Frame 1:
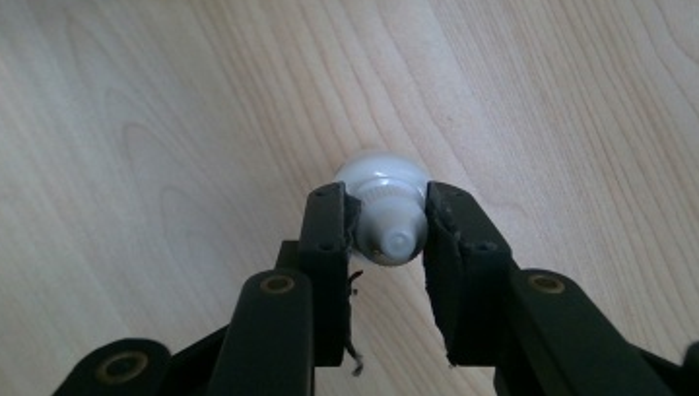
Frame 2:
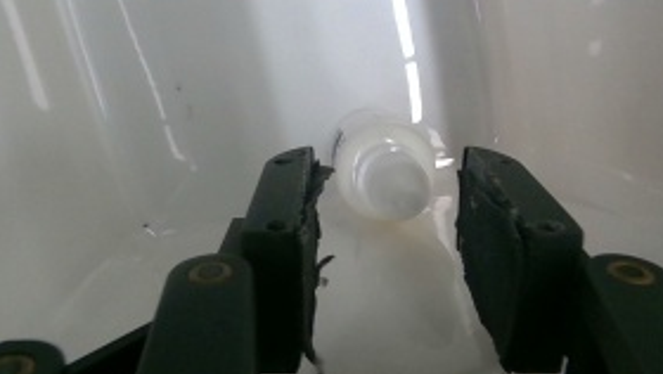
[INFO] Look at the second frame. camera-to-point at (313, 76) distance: 0.198 meters
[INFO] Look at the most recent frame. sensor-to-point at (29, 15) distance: 0.187 meters
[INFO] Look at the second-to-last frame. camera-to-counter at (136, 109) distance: 0.171 meters
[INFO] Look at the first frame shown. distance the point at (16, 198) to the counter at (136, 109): 0.065 meters
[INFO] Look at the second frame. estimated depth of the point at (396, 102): 0.201 meters
